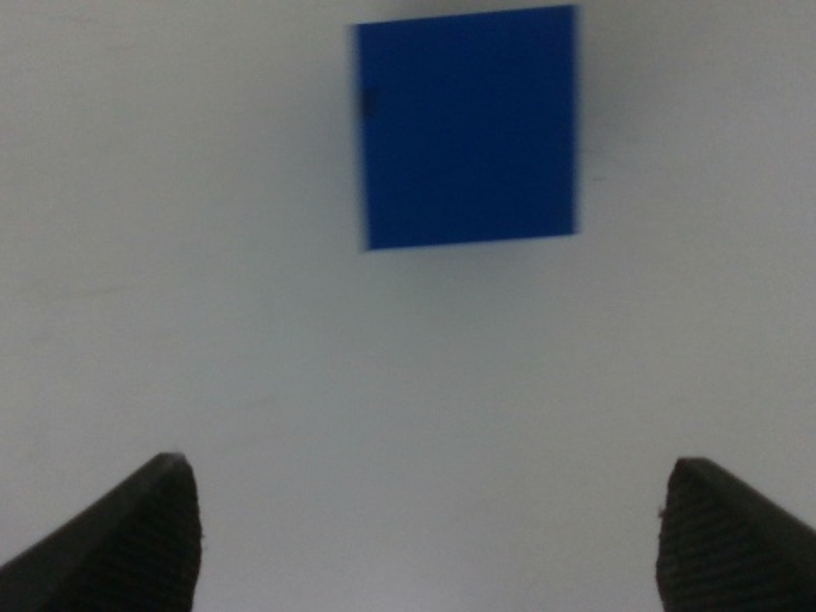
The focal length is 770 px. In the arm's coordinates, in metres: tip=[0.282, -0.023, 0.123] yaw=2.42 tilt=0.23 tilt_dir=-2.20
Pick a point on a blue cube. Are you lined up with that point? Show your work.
Blue cube: pixel (464, 75)
Going straight down, the gripper lands at: (415, 370)
Error right in the image ≈ 0.010 m
Error up in the image ≈ 0.077 m
Image right, in the arm's axes = (cos(yaw), sin(yaw)) = (cos(2.42), sin(2.42)) = (-0.751, 0.661)
Image up, in the arm's axes = (-sin(yaw), cos(yaw)) = (-0.661, -0.751)
Move = error right × image right + error up × image up = 0.010 × (-0.751, 0.661) + 0.077 × (-0.661, -0.751) = (-0.058, -0.051) m
Target = tip + move = (0.282, -0.023) + (-0.058, -0.051) = (0.224, -0.074) m
Length of the move = √((-0.058)² + (-0.051)²) = 0.077 m
Lined up (within 0.02 m)? 0.077 ≥ 0.02, so no
